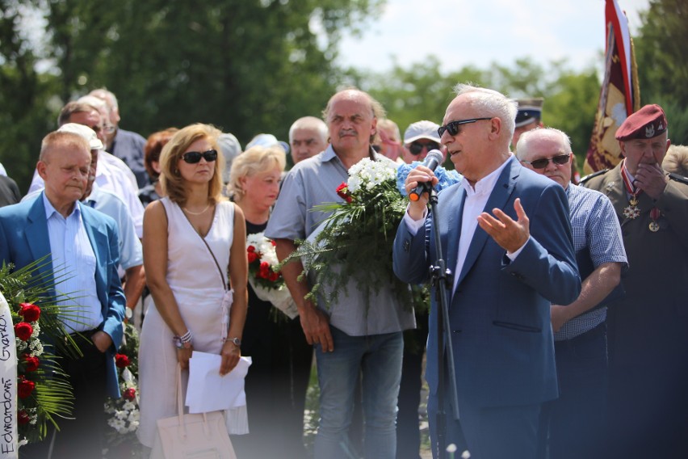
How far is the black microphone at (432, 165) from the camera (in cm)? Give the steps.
Edge pixels: (438, 149), (416, 200)
Real size across the line of sight ≈ 27.4 cm
Size in the image = √((438 − 416)² + (200 − 149)²) = 56 px
Focal length ≈ 1620 px
Depth = focal length × real size ÷ size in the image = 1620 × 27.4 ÷ 56 = 792.6 cm
